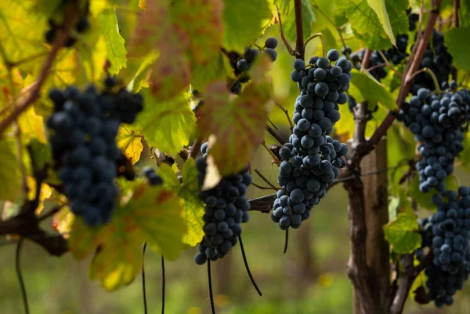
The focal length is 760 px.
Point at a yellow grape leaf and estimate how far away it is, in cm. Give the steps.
Position in the image: (130, 235)
Endpoints: (76, 257), (180, 204)
Span in the image = sqrt((180 - 76)^2 + (257 - 204)^2) = 117 px
Actual span: about 9.5 cm
Depth = focal length * actual span / span in the image = 760 * 9.5 / 117 = 61.7 cm
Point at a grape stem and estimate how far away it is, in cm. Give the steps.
Position in the image: (283, 34)
Endpoints: (276, 5), (291, 55)
Span in the image = sqrt((291 - 276)^2 + (55 - 5)^2) = 52 px
Actual span: about 5.7 cm
Depth = focal length * actual span / span in the image = 760 * 5.7 / 52 = 83.3 cm
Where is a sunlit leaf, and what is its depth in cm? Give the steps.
Position in the image: (233, 123)
Endpoints: (225, 173), (249, 84)
Span in the image = sqrt((249 - 225)^2 + (173 - 84)^2) = 92 px
Actual span: about 7.4 cm
Depth = focal length * actual span / span in the image = 760 * 7.4 / 92 = 61.1 cm
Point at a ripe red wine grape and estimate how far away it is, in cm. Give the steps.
Position in the image: (312, 139)
Endpoints: (293, 227), (332, 49)
Span in the image = sqrt((332 - 293)^2 + (227 - 49)^2) = 182 px
Actual span: about 18.7 cm
Depth = focal length * actual span / span in the image = 760 * 18.7 / 182 = 78.1 cm
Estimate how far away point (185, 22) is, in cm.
61.2
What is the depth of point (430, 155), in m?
1.05
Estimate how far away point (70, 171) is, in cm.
56.8
